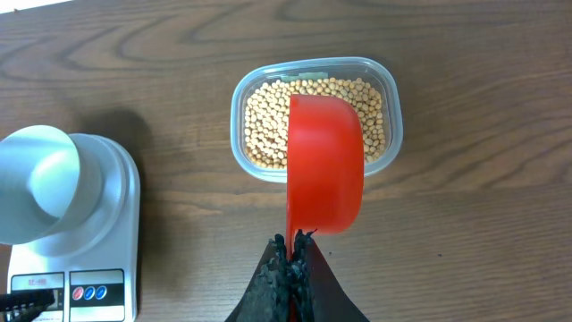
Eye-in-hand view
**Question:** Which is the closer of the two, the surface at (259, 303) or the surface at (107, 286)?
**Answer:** the surface at (259, 303)

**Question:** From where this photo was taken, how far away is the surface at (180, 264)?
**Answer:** 33.1 cm

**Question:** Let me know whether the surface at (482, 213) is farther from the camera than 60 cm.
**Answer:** no

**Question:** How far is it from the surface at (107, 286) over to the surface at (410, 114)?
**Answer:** 39.3 cm

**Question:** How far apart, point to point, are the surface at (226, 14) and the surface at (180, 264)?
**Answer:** 33.5 cm

